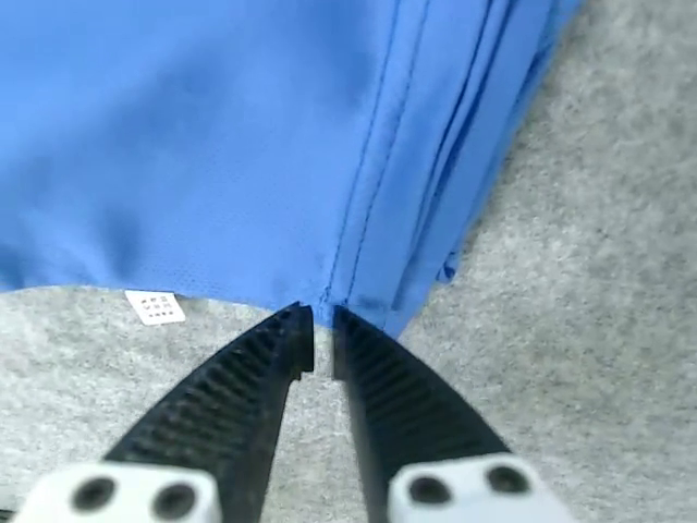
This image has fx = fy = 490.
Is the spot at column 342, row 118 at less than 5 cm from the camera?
No.
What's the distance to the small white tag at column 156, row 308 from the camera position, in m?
About 0.171 m from the camera.
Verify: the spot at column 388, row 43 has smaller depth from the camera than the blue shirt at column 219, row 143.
Yes.
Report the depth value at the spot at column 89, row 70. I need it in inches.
I'd estimate 4.9 in.
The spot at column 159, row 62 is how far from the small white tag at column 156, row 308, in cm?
My estimate is 8.5 cm.
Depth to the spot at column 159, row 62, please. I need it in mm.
It's about 121 mm away.
